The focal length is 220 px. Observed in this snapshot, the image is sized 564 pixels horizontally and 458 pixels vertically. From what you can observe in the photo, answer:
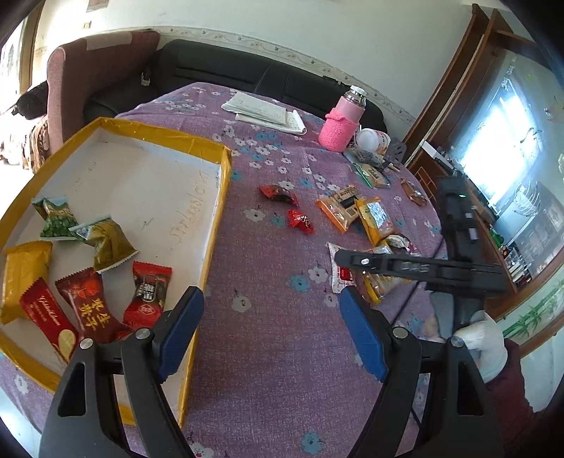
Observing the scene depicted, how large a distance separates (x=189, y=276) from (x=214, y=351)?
7.3cm

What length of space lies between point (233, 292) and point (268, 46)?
1768 millimetres

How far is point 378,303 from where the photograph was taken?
25.3cm

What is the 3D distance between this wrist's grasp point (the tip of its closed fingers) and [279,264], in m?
0.112

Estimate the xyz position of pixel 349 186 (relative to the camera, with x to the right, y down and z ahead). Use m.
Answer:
(0.148, -0.084, 0.387)

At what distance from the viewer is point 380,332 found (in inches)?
2.92

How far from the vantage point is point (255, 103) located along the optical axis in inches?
22.06

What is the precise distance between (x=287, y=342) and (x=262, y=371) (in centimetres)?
3.8

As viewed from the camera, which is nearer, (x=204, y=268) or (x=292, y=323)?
(x=204, y=268)

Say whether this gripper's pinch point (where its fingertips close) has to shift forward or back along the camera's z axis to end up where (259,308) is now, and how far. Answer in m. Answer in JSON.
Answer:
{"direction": "forward", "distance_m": 0.067}

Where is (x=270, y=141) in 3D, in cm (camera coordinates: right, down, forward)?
(-0.2, -18.6, 42.2)

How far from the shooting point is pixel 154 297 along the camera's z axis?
0.493 feet

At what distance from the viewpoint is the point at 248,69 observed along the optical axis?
3.879 ft

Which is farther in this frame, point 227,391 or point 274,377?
point 274,377

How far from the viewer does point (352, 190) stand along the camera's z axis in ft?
1.252

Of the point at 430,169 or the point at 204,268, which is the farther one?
the point at 430,169

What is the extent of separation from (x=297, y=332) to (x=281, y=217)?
0.153 meters

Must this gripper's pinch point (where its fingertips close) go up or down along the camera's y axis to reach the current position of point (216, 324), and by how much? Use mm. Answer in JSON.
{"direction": "down", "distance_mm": 46}

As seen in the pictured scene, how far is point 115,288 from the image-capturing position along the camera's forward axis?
147 millimetres

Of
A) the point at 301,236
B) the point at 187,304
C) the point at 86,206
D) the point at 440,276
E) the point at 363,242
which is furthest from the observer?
the point at 363,242

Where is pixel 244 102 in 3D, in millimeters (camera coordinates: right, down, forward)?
(-77, -368, 542)

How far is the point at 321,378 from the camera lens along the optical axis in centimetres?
16.8

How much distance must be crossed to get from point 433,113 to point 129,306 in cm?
200.6

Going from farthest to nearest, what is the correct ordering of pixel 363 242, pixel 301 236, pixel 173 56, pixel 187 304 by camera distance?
pixel 173 56 > pixel 363 242 > pixel 301 236 > pixel 187 304

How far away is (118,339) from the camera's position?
11.3 cm

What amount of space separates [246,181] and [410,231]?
0.367 meters

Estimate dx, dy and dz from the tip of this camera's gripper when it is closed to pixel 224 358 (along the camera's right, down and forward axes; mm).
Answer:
(-39, 70, 24)
